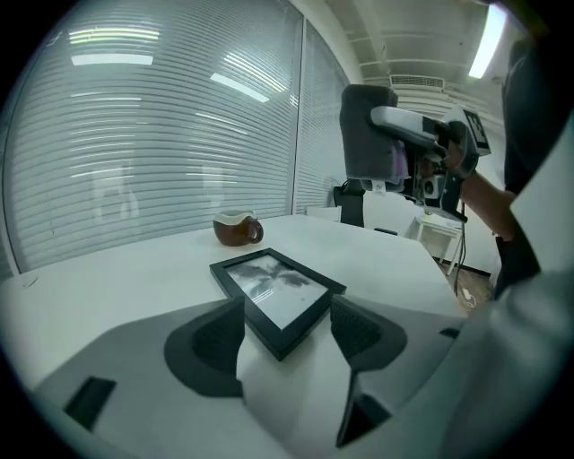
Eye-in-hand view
### Give the depth of the spot at (317, 259) relative to the camera. Report lengths in cm.
27.4

### Tell me: the spot at (291, 337) or the spot at (183, 134), which is nearer the camera?
spot at (291, 337)

### Camera-to-spot at (266, 349) range (cm)?
9.4

### which of the spot at (379, 217) and the spot at (376, 142) does the camera see from farther away
spot at (379, 217)

### Distance of the spot at (229, 193) from the lens (cm)?
45.4

### The spot at (183, 134) from the spot at (291, 337), distance (cm)?
49.8

